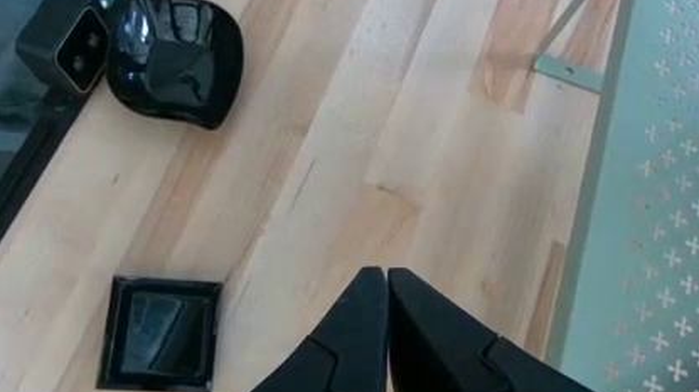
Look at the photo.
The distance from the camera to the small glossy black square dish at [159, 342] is 12 inches.
